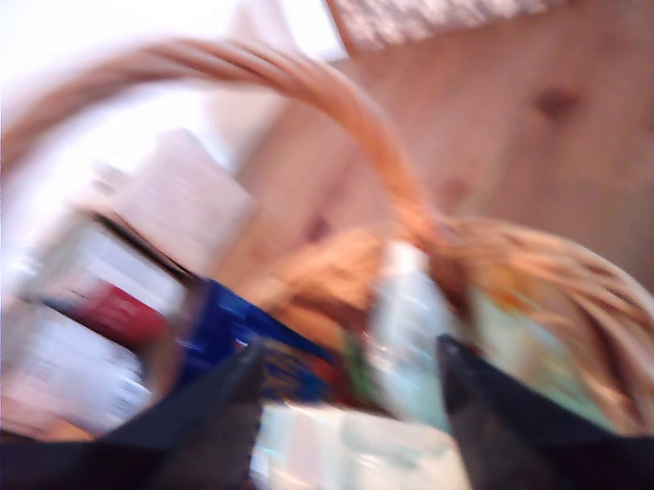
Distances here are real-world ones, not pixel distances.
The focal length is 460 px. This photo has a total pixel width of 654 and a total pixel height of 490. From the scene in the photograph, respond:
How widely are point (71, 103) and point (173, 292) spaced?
383mm

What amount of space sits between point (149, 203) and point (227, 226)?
0.09 meters

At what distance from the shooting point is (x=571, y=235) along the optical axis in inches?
11.93

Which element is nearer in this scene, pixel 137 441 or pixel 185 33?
pixel 137 441

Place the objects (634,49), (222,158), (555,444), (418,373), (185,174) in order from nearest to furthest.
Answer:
(555,444) → (418,373) → (634,49) → (185,174) → (222,158)

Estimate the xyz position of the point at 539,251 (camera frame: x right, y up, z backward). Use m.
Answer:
(0.080, 0.000, -0.182)

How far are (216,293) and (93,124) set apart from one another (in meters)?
0.36

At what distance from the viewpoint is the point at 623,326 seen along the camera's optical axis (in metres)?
0.15

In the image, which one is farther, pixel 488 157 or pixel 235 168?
pixel 235 168

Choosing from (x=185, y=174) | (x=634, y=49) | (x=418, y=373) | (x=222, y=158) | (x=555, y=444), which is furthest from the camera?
(x=222, y=158)

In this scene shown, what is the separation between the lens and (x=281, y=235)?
0.47m

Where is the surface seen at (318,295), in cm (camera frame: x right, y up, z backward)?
(-0.8, -2.4, -24.6)

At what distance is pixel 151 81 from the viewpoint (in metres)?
0.13

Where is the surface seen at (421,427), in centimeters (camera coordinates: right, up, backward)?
(3.3, -6.6, -17.3)

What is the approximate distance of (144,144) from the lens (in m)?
0.47

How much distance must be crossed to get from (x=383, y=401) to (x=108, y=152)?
1.444ft

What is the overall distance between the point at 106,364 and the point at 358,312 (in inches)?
10.34

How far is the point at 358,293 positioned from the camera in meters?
0.24

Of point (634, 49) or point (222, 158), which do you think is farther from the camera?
point (222, 158)

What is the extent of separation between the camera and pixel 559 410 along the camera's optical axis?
87mm

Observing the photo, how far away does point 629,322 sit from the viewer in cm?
14.7

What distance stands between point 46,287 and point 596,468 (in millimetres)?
448

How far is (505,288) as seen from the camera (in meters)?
0.19
